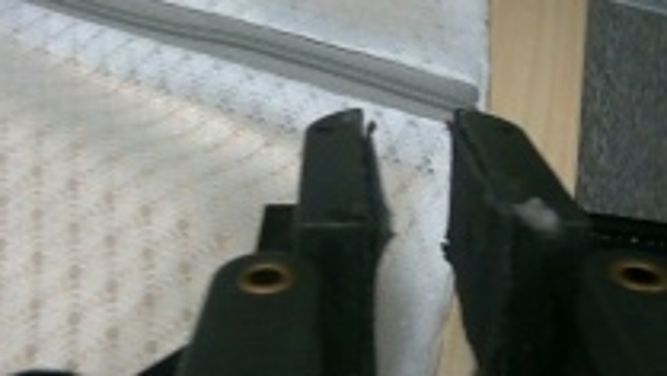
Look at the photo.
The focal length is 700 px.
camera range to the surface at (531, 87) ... 162 mm.
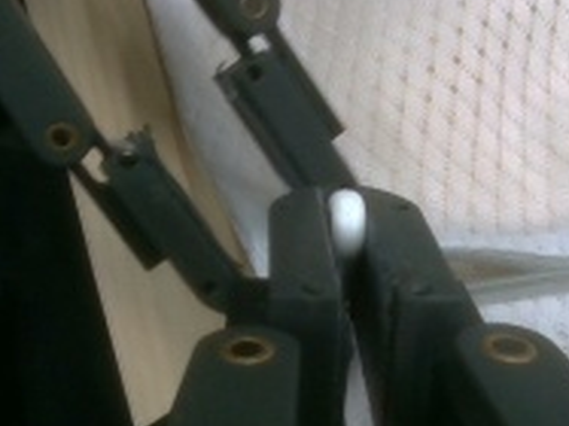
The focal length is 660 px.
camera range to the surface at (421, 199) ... 158 mm.
